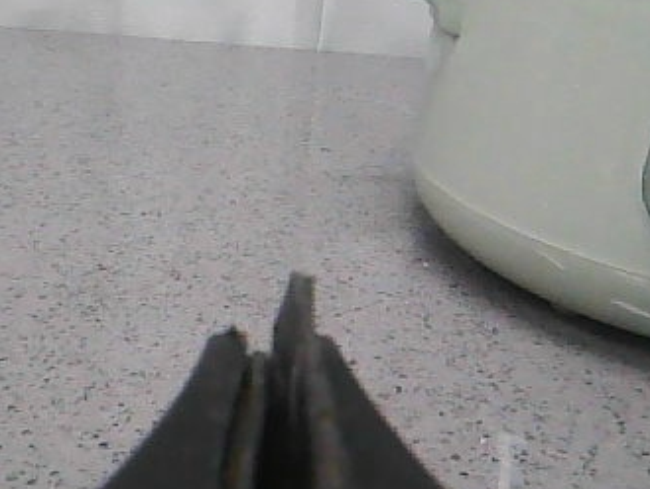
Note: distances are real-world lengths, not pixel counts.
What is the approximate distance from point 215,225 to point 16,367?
135 mm

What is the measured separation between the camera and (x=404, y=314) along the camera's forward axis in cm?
35.5

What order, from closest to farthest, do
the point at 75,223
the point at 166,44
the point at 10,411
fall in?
the point at 10,411
the point at 75,223
the point at 166,44

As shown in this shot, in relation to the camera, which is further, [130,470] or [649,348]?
[649,348]

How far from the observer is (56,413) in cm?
27.8

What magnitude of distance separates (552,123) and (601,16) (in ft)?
0.126

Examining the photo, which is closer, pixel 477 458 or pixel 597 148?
pixel 477 458

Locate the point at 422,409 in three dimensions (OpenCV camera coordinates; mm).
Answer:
(29, 50, 299)

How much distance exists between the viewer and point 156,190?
449mm

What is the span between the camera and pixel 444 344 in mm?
337

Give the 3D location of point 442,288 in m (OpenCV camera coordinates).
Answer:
(0.045, 0.017, 0.377)

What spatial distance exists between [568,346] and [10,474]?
191mm

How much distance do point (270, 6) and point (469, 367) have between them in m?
0.500

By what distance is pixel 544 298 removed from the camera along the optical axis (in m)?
0.363

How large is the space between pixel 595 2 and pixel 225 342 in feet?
0.750

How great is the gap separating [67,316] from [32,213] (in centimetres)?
9.6

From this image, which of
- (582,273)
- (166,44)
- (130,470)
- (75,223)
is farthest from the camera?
(166,44)

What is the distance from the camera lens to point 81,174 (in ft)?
1.505

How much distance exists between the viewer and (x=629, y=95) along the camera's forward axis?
307 mm

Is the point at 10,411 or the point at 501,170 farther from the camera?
the point at 501,170

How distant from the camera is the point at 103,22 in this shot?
29.55 inches

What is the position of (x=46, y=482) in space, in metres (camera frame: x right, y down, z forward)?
(-0.072, 0.061, 0.251)

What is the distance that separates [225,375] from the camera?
0.110 meters
